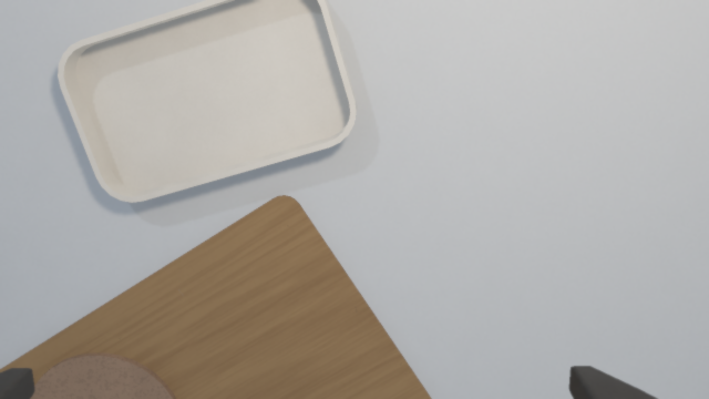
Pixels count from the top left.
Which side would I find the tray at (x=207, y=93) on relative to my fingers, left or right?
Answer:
left
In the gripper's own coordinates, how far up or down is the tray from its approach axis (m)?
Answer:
up by 0.018
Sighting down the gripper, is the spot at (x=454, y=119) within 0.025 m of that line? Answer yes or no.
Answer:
No.
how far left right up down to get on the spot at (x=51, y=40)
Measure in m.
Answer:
left by 0.157, then up by 0.046
